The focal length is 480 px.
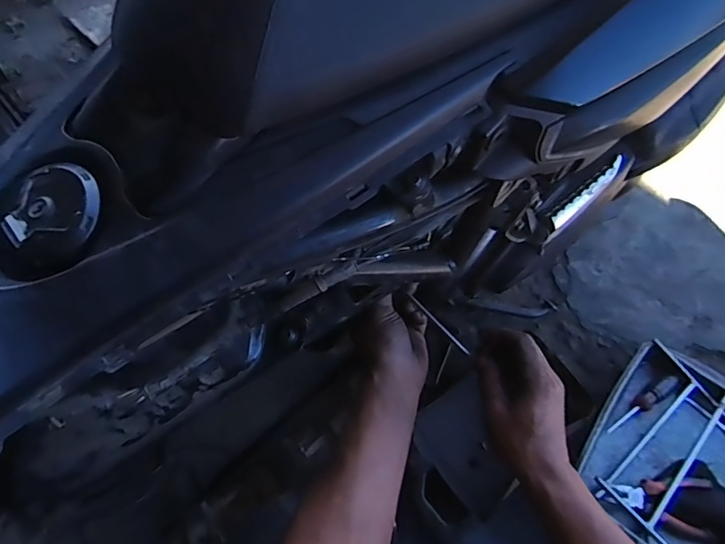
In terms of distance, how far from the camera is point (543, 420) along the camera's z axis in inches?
16.58

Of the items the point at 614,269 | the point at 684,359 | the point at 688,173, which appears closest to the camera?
the point at 684,359

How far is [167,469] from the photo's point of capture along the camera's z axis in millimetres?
521

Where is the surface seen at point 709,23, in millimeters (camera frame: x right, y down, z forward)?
(267, -192, 381)

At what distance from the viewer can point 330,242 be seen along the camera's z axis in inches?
14.41

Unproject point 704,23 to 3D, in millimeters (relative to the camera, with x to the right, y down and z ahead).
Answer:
(265, -193, 384)

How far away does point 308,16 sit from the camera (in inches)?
11.11

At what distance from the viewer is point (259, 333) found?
1.482ft

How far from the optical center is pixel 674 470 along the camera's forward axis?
0.775 meters

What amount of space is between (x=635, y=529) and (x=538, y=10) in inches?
28.49

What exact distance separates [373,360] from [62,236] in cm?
29.2

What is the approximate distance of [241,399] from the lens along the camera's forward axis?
64.2cm

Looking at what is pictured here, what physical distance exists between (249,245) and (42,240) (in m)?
0.137

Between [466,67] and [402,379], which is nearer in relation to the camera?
[466,67]

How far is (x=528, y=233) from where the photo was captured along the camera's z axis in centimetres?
51.8

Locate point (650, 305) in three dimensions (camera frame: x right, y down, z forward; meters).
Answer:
(0.561, 0.065, 0.960)

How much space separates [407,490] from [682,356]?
0.550 metres

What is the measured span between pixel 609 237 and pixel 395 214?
2.672ft

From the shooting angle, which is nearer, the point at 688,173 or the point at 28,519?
the point at 28,519

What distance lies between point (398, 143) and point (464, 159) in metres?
0.063

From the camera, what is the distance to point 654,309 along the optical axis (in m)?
0.957

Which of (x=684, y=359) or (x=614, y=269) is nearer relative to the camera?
(x=684, y=359)

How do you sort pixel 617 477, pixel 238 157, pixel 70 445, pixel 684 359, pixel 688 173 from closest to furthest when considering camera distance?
pixel 238 157, pixel 70 445, pixel 617 477, pixel 684 359, pixel 688 173
